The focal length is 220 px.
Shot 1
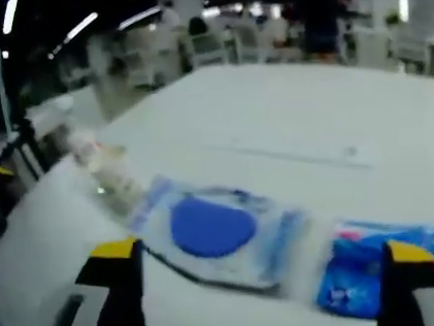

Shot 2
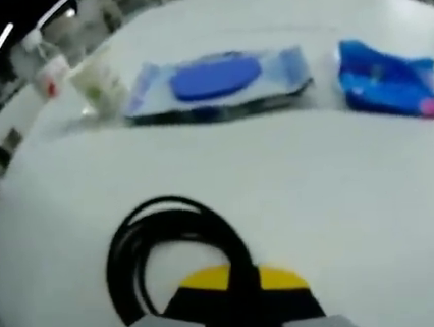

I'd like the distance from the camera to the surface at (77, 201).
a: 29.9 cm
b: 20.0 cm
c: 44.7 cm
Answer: b
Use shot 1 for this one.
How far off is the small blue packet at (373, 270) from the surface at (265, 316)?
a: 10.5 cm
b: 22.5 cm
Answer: a
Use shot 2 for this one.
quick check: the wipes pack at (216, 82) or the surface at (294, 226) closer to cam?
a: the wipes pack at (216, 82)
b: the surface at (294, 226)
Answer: b
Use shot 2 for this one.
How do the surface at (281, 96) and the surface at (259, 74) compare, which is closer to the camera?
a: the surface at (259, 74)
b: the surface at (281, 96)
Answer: b
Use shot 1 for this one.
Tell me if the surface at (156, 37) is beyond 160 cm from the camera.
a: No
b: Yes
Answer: b
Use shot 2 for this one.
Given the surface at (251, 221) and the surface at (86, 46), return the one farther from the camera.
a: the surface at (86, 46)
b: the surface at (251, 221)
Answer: a
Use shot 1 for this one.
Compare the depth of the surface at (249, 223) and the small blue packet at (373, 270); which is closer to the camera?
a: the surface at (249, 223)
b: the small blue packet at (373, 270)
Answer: b
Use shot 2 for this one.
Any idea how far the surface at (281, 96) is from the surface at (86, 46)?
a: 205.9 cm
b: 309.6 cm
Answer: b
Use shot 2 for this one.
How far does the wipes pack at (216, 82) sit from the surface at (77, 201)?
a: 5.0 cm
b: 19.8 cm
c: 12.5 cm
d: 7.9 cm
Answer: b
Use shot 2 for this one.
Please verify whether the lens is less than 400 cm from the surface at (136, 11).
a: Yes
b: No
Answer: a
